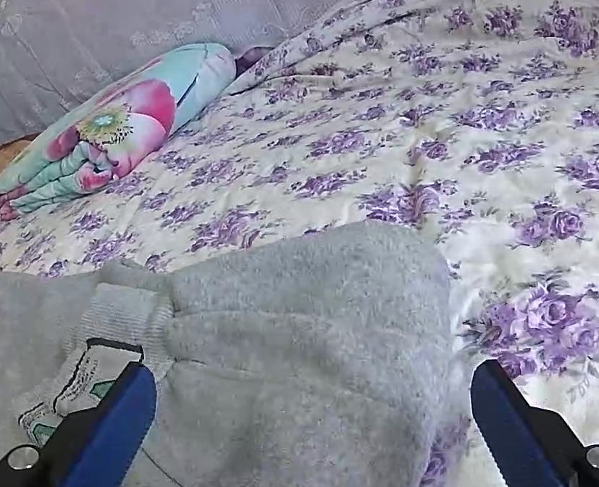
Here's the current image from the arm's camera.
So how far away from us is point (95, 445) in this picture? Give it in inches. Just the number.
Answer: 3.1
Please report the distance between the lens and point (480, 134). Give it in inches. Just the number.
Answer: 14.3
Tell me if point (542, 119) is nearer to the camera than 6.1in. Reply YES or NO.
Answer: NO
